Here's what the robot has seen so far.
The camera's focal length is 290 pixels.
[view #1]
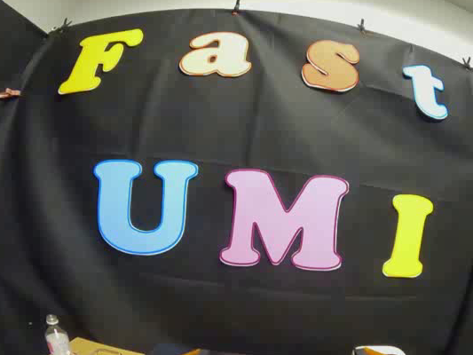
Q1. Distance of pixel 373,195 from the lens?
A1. 31.1 in

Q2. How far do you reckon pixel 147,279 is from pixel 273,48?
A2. 36.2 in

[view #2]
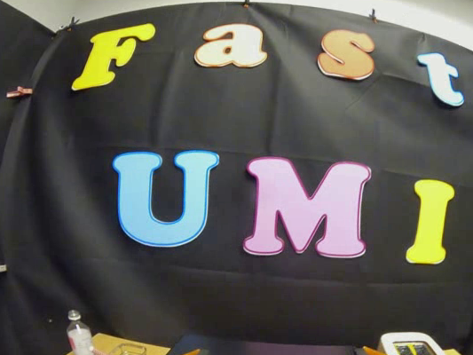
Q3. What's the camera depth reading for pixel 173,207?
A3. 31.2 in

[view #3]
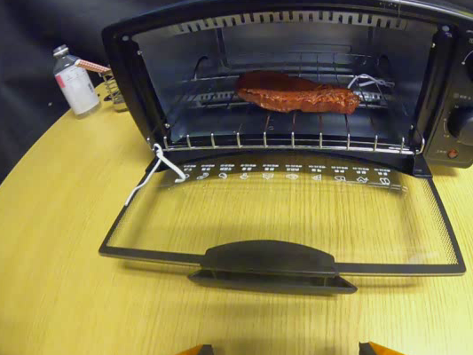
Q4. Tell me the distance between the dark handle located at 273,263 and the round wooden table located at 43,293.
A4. 9.6 in

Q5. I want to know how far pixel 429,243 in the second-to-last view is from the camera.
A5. 28.2 in

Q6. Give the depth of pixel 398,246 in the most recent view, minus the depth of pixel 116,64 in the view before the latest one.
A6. -27.8 in

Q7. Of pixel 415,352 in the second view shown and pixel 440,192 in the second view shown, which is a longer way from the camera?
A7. Pixel 440,192 in the second view shown

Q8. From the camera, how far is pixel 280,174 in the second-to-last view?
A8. 31.0 in

